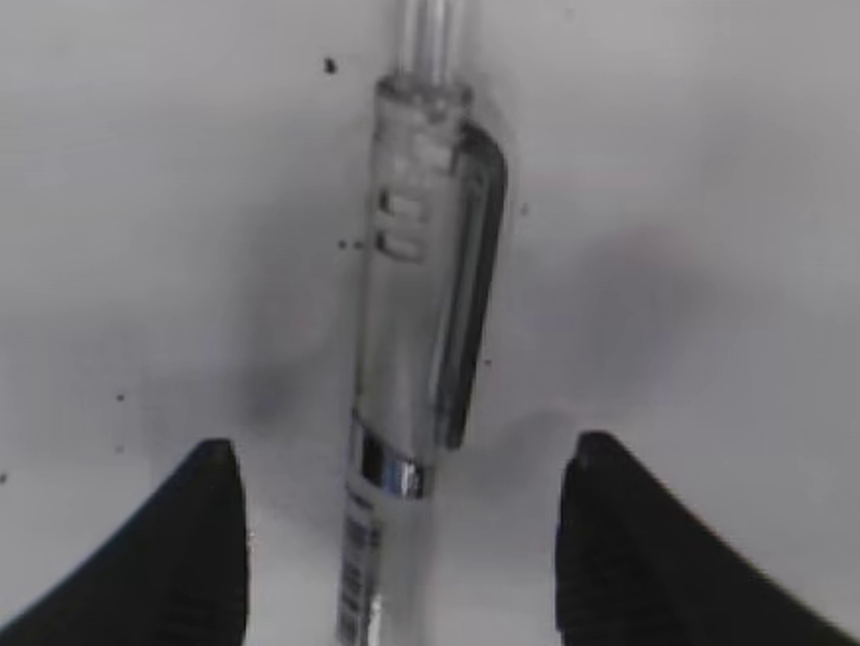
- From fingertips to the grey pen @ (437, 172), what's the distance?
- Something like 1.5 inches.
